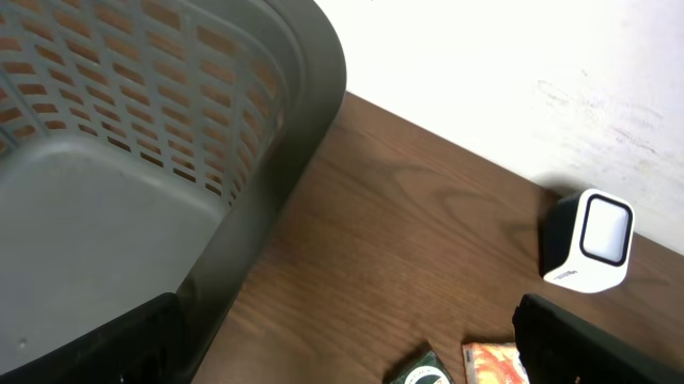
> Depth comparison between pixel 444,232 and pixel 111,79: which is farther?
pixel 444,232
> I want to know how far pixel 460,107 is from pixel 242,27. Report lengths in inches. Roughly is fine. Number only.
14
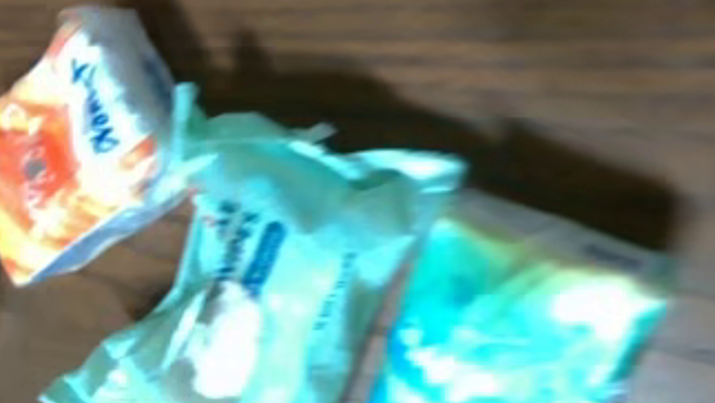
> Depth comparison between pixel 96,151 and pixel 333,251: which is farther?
pixel 96,151
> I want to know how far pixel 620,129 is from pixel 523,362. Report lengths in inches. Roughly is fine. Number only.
2
